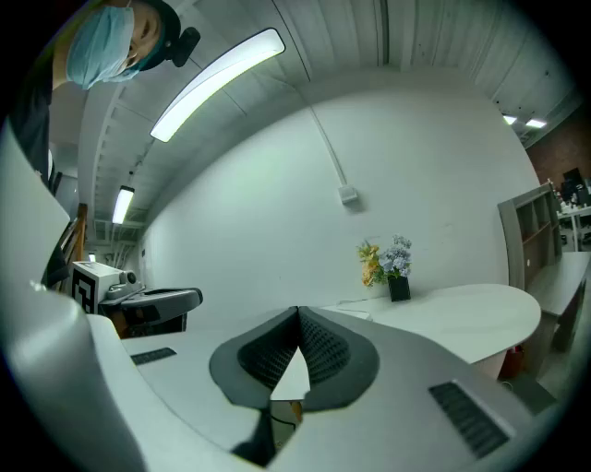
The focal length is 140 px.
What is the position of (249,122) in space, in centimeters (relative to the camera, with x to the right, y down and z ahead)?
(-51.0, -123.4, 120.3)

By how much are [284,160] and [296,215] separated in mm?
453

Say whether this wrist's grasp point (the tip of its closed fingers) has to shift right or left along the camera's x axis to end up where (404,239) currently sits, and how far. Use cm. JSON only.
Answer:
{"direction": "right", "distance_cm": 46.1}

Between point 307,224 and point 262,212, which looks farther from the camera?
point 262,212

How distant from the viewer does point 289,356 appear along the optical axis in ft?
0.28

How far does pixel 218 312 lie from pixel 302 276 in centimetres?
92.3

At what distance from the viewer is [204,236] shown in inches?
48.67

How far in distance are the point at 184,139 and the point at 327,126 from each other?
180.4 centimetres

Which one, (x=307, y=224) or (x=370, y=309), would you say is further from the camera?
(x=307, y=224)

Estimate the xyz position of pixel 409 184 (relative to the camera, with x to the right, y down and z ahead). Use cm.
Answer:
(66.3, -31.0, 66.8)

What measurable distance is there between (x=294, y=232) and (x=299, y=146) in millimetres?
666

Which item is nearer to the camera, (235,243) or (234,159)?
(235,243)

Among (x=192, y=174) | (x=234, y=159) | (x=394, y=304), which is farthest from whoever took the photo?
(x=192, y=174)

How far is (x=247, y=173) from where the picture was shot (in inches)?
43.54

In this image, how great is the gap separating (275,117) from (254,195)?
82.9cm

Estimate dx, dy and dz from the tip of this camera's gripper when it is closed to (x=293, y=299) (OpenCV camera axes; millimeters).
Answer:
(-21, 349, 751)

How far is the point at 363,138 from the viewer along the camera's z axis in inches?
30.88

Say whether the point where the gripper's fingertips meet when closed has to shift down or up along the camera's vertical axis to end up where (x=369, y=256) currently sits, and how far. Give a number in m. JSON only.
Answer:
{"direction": "down", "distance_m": 0.032}

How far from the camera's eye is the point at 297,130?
0.97m

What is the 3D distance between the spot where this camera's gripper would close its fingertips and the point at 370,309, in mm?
653

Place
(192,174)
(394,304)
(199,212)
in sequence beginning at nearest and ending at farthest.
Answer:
(394,304) → (199,212) → (192,174)

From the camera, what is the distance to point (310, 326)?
86mm

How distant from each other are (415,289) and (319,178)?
876 mm

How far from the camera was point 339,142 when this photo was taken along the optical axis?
2.761 feet

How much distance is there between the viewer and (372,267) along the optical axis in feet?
1.79

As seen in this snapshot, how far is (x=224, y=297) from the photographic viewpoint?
1.08 metres

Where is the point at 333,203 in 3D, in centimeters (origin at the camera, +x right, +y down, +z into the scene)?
(22.1, -20.6, 82.1)
